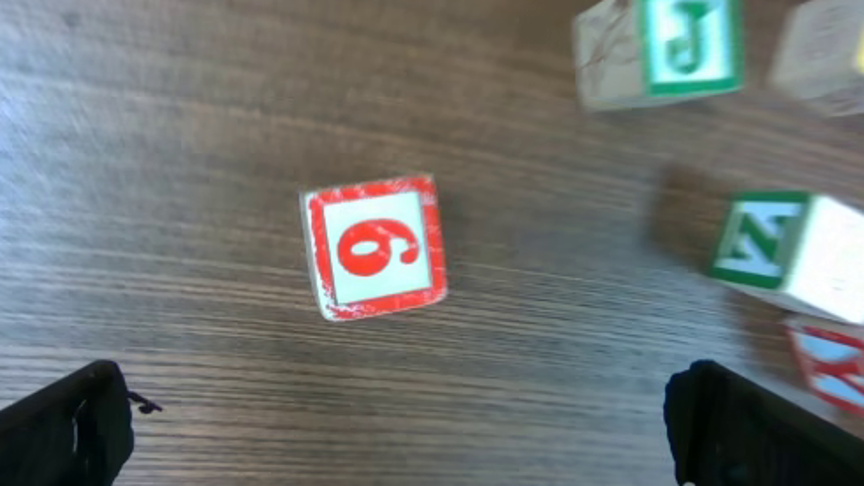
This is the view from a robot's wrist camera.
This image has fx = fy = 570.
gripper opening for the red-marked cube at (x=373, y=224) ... 0.031m
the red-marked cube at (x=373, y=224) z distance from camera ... 0.134m
